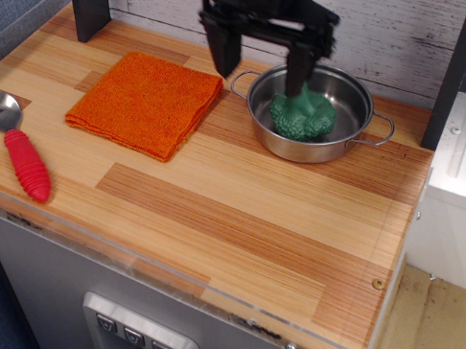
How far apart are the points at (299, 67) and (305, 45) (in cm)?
1.9
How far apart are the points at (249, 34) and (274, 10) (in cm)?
3.8
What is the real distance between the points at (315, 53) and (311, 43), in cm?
1.3
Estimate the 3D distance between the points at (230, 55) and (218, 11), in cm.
3.9
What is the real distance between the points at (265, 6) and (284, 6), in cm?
1.5
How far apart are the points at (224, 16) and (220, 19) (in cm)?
0.7
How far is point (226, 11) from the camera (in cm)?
41.7
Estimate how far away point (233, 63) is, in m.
0.449
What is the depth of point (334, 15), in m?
0.378
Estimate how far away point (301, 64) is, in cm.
39.6
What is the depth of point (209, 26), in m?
0.415
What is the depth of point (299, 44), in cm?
38.6
